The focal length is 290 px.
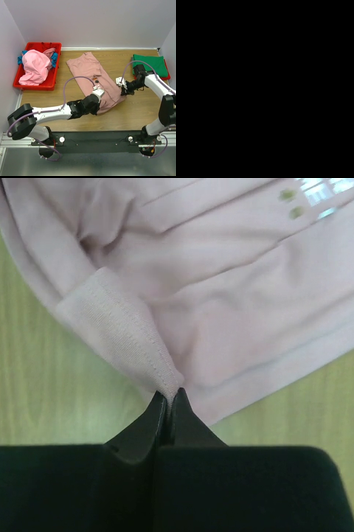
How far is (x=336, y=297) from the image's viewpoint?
8.47 inches

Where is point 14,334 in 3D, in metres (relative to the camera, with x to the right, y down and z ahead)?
(-0.121, -0.015, 0.218)

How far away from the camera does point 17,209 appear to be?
183mm

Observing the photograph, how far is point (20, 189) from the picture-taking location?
0.185 metres

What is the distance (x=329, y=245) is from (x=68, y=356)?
21.3cm

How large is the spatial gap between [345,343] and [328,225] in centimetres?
9.0

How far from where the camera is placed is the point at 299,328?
0.715 ft

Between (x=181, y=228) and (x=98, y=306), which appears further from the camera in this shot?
(x=181, y=228)

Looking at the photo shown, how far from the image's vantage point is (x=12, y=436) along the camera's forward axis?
0.228 metres

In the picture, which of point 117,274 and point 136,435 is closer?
point 136,435

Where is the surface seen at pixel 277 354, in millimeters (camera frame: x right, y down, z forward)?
(77, -1, 220)

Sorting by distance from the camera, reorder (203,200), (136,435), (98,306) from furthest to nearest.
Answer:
(203,200) → (98,306) → (136,435)

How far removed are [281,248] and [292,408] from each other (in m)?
0.123

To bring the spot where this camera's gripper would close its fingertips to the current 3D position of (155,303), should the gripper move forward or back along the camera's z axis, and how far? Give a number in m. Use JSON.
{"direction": "forward", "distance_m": 0.060}

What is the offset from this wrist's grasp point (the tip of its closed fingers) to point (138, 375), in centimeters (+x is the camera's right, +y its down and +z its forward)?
(-1.6, -1.1, -1.0)

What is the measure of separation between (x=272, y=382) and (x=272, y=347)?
0.094 feet

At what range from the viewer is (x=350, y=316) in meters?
0.219

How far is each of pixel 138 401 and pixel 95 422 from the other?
1.50 inches

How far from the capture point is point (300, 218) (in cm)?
20.8

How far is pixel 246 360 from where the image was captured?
21.8 cm

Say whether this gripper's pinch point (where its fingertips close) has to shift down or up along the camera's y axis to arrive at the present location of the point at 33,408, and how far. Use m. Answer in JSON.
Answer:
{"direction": "down", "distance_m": 0.021}

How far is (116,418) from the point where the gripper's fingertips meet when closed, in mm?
95

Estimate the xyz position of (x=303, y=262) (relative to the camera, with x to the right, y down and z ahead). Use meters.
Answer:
(0.094, -0.069, 0.211)

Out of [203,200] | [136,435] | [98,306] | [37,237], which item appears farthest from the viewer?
[203,200]

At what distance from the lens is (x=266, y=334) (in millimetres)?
217

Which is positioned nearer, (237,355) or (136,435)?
(136,435)

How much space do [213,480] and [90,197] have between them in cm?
21.6
